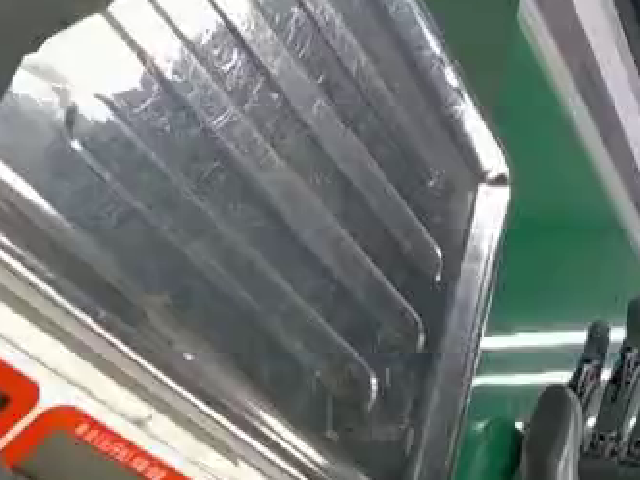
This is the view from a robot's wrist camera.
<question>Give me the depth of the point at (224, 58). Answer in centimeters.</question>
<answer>About 27.7cm</answer>
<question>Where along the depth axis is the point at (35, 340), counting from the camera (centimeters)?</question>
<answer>About 21.6cm</answer>
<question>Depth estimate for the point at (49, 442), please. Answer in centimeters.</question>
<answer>About 23.1cm</answer>
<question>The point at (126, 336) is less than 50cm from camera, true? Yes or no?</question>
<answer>Yes</answer>
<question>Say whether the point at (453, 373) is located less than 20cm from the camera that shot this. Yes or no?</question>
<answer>No</answer>
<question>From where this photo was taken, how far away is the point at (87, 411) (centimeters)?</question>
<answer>About 23.4cm</answer>
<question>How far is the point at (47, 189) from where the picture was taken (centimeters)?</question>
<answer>About 21.4cm</answer>
